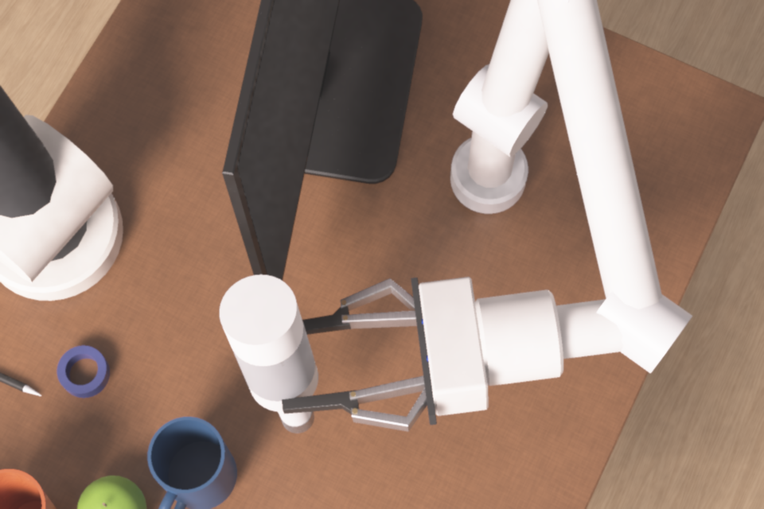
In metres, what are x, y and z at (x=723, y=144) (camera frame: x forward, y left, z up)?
(1.443, -0.358, 0.116)

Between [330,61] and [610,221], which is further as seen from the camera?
[330,61]

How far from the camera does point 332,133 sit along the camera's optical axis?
143.9cm

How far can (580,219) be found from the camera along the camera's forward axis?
1418 millimetres

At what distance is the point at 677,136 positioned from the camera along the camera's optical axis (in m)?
1.45

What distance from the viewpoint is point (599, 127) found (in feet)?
3.58

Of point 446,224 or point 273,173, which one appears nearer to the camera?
point 273,173

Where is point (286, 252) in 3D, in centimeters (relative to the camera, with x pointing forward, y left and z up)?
(129.1, 9.0, 0.2)

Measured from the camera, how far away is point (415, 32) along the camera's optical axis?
1476mm

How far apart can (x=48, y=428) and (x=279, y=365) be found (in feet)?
1.22

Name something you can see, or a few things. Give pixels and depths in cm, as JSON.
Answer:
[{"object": "bottle", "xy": [270, 345], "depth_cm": 105.1}]

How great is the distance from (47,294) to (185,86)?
0.888 ft

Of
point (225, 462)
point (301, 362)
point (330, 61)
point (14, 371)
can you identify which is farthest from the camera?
point (330, 61)

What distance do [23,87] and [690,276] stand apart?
1.34 m

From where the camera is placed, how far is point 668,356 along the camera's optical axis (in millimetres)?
2170

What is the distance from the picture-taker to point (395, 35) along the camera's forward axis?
147.5cm

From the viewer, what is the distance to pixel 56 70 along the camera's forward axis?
7.663 ft
